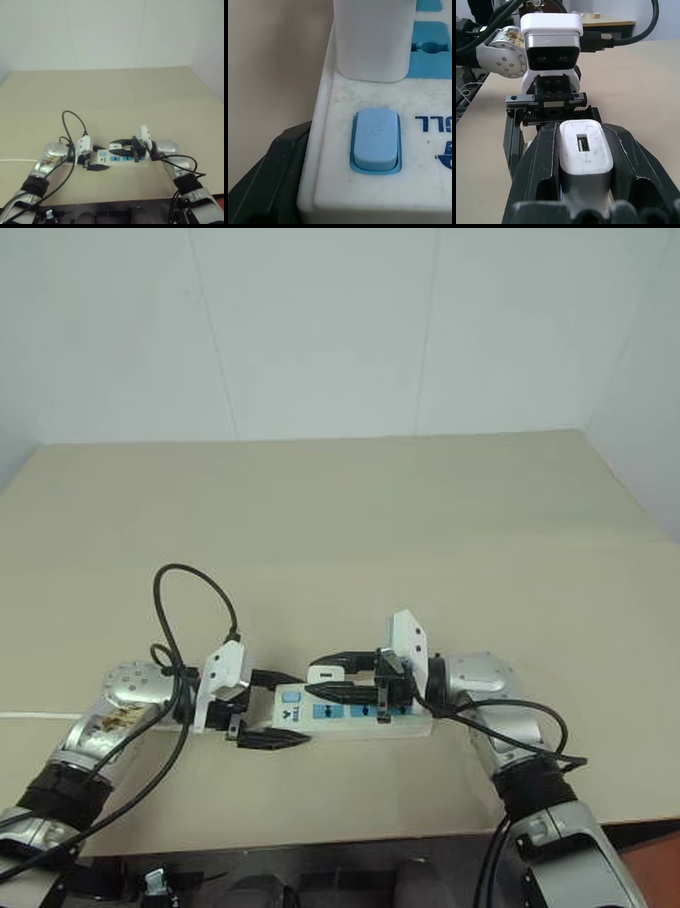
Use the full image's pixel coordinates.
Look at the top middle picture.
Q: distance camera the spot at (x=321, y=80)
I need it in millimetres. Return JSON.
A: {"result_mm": 100}
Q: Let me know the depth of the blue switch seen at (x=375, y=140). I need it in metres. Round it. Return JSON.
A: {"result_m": 0.08}
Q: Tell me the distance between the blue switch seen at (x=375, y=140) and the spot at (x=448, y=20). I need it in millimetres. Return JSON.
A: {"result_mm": 73}
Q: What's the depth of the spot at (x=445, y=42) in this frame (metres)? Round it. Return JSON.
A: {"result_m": 0.11}
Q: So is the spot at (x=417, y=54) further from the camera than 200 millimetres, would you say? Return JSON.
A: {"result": false}
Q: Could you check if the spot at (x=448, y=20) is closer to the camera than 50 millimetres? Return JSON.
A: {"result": false}
